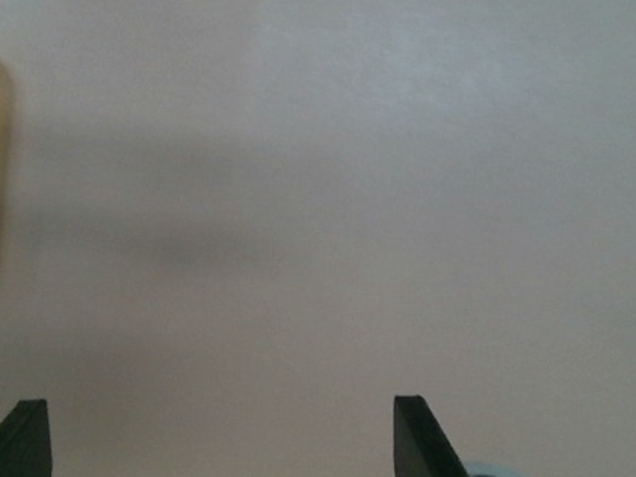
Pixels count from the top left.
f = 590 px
Question: How far does the point at (611, 284) lie from the point of view of this shot? [centimeters] Digits only.
Answer: 57.4

Question: I'd like the distance from the camera to the point at (496, 12). [centimeters] Digits only.
Answer: 51.3

Question: Distance of the point at (138, 222) from the lens? [centimeters] Digits only.
Answer: 54.9

Question: Which of the point at (135, 18) and the point at (571, 360) is at the front, depth-wise?
Answer: point at (135, 18)

Question: What's the depth to the point at (11, 40)? [centimeters] Digits only.
Answer: 50.5

